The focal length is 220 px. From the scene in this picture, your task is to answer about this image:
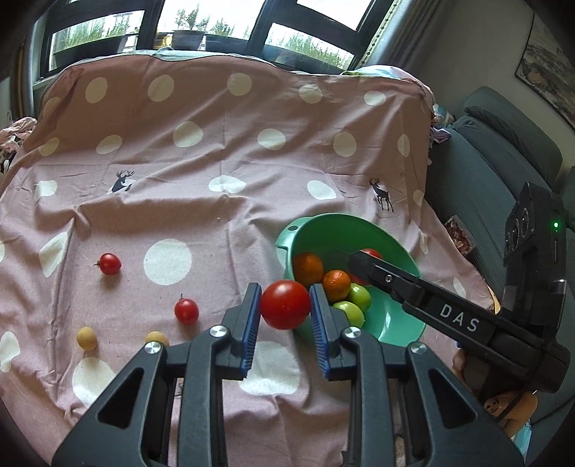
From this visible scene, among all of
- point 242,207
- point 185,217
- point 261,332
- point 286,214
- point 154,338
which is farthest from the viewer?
point 286,214

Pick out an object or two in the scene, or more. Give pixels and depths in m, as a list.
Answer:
- pink dotted cloth (216, 144): 0.422 m

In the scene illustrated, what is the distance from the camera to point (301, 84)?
1.682ft

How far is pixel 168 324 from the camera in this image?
0.208 m

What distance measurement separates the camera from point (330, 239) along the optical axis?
1.056 feet

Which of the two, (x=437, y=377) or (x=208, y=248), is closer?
(x=437, y=377)

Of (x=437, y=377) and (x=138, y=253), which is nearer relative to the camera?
(x=437, y=377)

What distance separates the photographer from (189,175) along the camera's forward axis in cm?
36.0

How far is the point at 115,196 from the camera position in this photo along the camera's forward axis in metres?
0.243

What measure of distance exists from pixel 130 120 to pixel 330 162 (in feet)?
1.693

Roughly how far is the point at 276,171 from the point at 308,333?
1.121 ft

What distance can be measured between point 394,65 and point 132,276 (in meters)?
1.395

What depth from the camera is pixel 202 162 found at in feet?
1.270

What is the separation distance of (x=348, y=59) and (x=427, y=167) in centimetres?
104.2

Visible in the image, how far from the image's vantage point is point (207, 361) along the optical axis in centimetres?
6.0

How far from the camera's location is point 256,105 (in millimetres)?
484

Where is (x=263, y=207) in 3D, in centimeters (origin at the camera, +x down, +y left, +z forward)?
(-4.4, 3.9, 34.5)

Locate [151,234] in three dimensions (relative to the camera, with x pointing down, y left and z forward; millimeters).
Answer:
(-2, 193, 269)
